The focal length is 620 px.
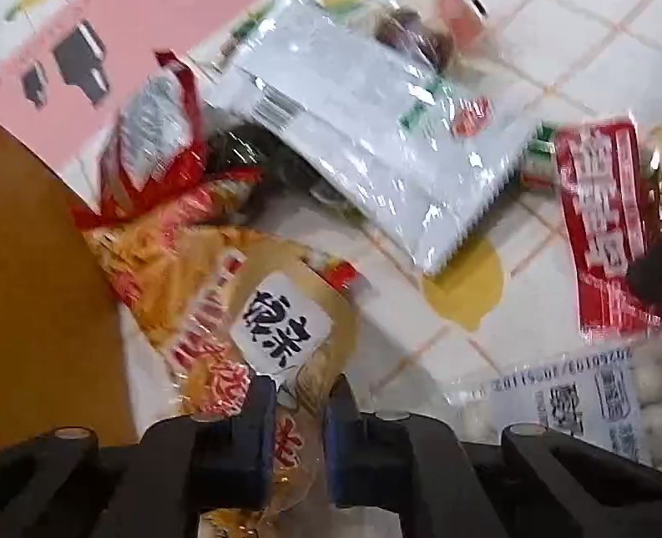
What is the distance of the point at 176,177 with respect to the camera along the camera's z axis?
26.6 centimetres

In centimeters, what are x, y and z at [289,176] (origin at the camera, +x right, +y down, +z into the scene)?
(-1.8, -3.9, 26.1)

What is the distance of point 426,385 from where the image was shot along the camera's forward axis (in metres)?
0.203

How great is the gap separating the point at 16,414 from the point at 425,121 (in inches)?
6.98

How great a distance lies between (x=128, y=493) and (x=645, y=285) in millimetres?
138

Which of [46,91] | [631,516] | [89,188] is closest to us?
[631,516]

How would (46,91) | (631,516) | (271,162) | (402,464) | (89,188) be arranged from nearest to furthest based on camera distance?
(631,516), (402,464), (271,162), (89,188), (46,91)

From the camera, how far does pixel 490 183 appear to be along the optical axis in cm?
22.0

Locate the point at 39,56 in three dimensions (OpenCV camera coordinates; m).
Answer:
(-0.276, -0.201, 0.521)

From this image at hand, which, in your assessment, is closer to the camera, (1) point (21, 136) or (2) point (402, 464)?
(2) point (402, 464)

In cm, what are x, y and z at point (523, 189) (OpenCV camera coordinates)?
(7.1, -2.9, 22.1)

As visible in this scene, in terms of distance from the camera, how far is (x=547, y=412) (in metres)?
0.165

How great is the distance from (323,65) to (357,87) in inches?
0.77

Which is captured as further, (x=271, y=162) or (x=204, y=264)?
(x=271, y=162)

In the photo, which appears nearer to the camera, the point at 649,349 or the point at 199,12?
the point at 649,349

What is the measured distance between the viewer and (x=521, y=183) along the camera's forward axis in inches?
8.76

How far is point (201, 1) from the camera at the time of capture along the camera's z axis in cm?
41.6

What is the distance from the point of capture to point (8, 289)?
19.7cm

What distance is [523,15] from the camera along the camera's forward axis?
26.8 centimetres

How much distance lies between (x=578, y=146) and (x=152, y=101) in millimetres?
203

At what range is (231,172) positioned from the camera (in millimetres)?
259

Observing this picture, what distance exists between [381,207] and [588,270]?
80mm

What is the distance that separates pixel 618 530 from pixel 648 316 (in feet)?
0.416
